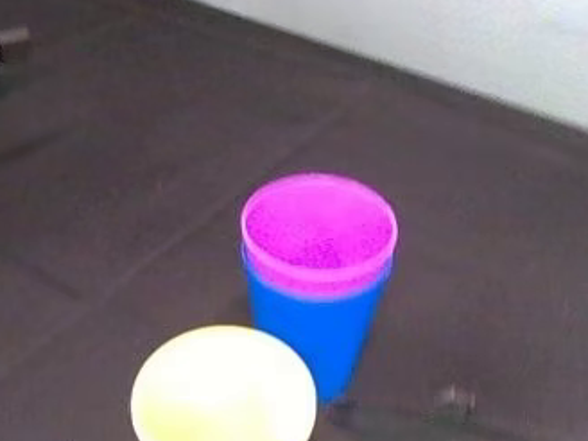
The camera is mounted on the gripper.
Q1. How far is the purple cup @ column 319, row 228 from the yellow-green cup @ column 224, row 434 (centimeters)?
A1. 10.9 centimetres

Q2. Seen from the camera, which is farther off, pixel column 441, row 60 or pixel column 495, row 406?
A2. pixel column 441, row 60

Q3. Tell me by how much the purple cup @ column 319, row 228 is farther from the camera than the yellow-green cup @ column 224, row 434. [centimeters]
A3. 6.3 centimetres

